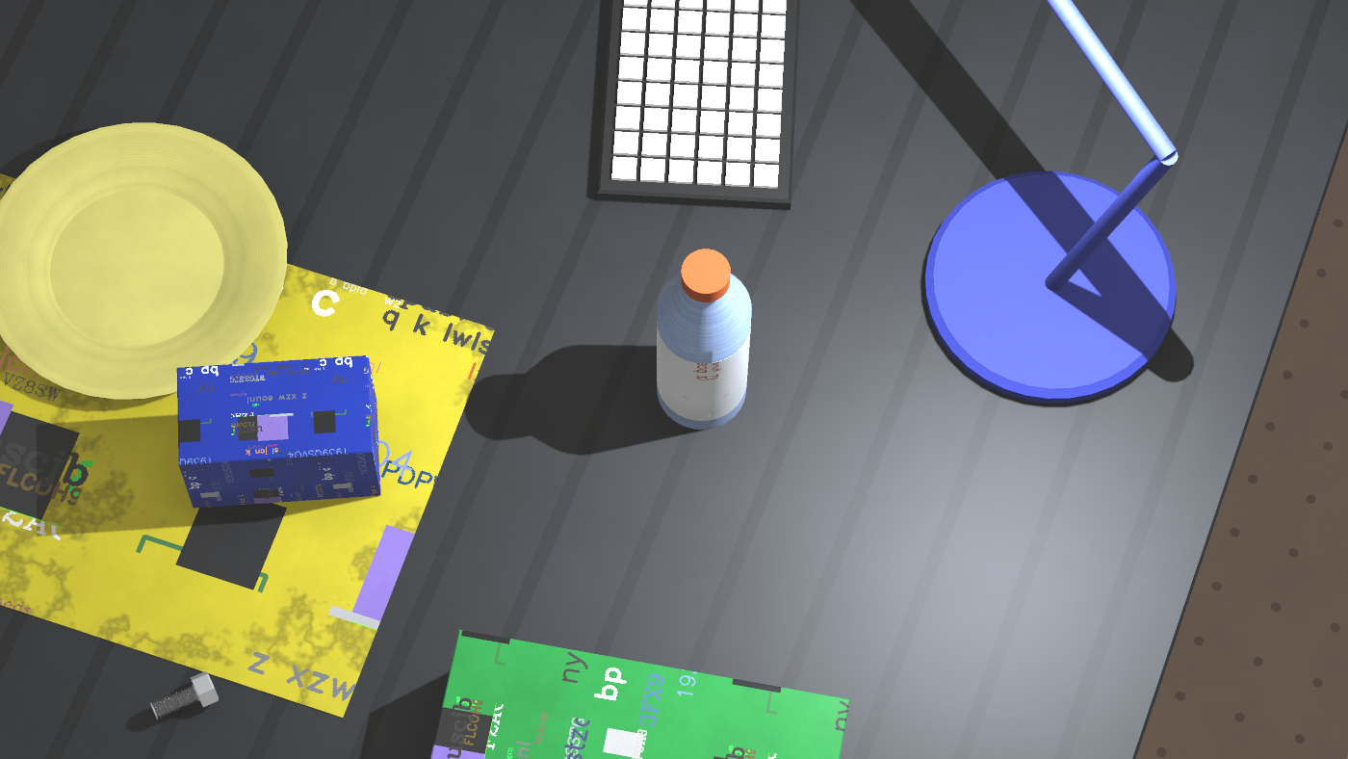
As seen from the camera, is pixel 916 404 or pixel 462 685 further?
pixel 916 404

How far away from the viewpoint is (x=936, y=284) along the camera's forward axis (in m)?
2.272

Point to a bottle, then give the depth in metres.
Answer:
[703,342], 2.127 metres

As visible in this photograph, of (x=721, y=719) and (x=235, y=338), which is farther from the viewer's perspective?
(x=235, y=338)

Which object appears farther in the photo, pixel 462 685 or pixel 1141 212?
pixel 1141 212

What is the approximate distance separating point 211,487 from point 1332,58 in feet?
2.682

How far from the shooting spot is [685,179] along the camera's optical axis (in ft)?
7.551

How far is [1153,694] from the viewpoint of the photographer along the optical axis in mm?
2180

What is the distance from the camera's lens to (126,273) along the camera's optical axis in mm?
2285

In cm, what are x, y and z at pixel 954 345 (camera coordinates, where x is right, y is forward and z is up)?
(18.4, 225.7, 2.2)

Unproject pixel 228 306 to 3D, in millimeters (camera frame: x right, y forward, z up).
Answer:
(-294, 2270, 48)

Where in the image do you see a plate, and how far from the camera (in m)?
(137,259), 2.289 m

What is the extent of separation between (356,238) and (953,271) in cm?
39.9

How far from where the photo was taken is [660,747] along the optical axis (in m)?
2.094

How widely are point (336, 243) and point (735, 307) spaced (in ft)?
1.053

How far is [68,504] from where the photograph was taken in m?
2.225

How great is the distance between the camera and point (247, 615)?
2196 millimetres

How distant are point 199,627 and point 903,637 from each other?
0.448 m

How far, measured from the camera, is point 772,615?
2199 mm
